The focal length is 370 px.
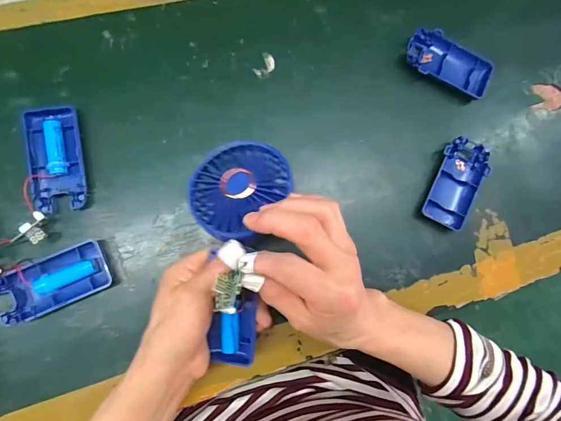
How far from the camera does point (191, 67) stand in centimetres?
36.6

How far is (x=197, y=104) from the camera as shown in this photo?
1.193 feet

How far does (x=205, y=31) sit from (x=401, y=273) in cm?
31.5

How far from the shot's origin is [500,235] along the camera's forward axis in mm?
387

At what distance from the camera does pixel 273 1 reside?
14.96 inches

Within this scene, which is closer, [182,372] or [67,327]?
[182,372]

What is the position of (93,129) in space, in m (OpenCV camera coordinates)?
(-0.176, -0.076, 0.349)

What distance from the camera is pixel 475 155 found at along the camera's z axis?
0.385 metres

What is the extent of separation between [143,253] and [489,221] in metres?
0.350

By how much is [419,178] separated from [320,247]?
0.199m

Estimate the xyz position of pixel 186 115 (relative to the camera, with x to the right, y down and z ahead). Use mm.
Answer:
(-92, -93, 362)

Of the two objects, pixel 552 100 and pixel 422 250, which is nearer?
pixel 422 250

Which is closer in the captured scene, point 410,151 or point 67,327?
point 67,327

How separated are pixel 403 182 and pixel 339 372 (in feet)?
0.717

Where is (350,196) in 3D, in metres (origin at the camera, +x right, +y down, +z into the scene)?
(0.071, -0.014, 0.367)

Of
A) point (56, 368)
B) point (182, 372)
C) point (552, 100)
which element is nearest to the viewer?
point (182, 372)

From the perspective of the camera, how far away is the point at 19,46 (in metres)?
0.350

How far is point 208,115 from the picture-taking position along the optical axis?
0.364 metres

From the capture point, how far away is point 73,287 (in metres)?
0.325

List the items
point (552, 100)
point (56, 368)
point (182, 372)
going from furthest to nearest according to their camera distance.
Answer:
point (552, 100)
point (56, 368)
point (182, 372)

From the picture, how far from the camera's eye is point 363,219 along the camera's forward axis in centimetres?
36.7

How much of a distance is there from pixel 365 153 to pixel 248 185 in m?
0.144

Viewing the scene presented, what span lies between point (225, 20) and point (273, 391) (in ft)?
1.243
